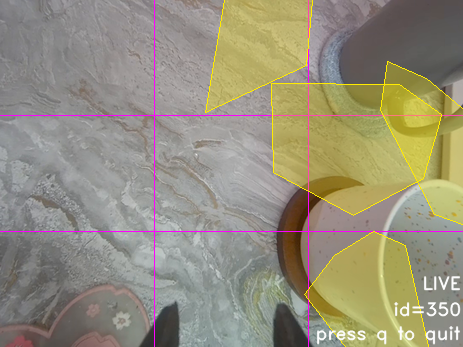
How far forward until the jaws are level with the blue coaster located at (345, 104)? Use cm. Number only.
20.0
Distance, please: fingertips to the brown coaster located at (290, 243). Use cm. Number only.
14.7
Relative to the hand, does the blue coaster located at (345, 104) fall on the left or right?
right
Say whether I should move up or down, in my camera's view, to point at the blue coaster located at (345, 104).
up
